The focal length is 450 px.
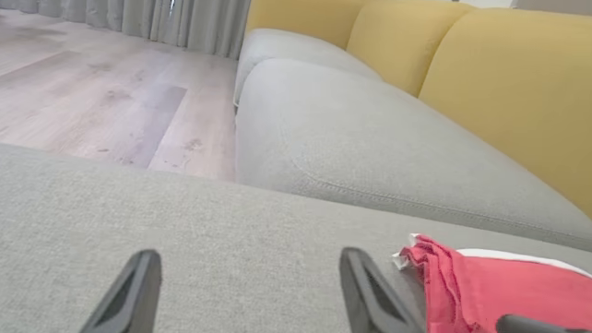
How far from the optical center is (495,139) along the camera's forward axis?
3.975 feet

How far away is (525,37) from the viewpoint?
1.234 metres

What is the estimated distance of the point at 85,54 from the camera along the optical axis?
2512mm

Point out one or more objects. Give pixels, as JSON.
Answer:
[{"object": "garment", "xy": [524, 309]}]

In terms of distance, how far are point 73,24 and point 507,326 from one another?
147.98 inches

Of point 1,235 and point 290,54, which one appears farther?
point 290,54

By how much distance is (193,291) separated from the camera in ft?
0.827

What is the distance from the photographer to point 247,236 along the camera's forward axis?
1.087 feet

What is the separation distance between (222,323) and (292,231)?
0.440 ft

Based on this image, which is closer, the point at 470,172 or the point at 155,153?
the point at 470,172

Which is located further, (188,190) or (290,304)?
(188,190)

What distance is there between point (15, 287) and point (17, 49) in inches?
97.14

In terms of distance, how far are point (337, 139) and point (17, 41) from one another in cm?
240.1

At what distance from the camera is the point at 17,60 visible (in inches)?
80.13

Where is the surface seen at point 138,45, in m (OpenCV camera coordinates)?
(-1.089, -0.833, 3.145)

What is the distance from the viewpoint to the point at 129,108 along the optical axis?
1.824 m

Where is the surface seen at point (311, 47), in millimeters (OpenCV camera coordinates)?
(61, -529, 2137)

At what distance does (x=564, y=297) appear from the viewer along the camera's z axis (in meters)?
0.287
